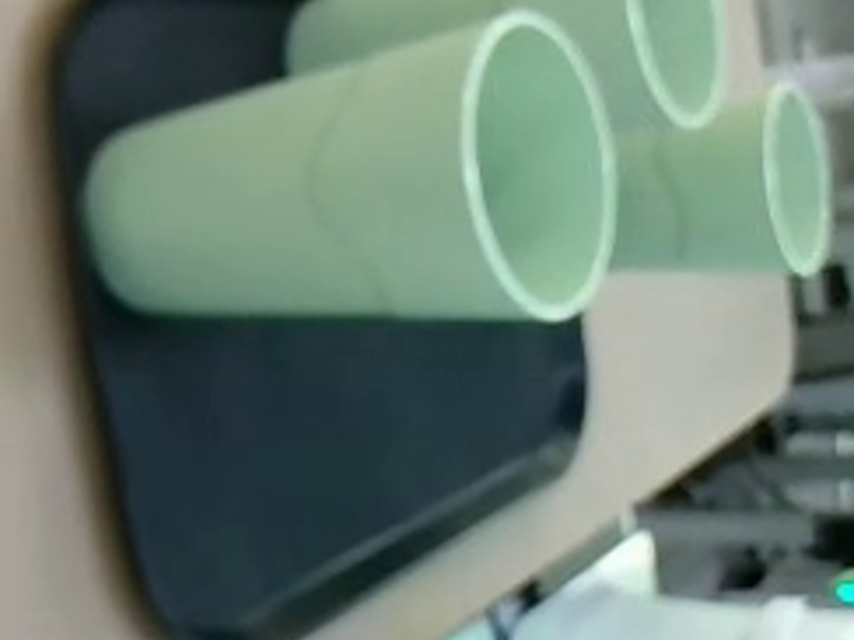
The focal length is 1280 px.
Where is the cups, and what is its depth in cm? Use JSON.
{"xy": [351, 183], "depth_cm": 34.0}
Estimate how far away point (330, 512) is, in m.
0.522
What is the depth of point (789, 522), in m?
2.426
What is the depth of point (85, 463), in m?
0.416
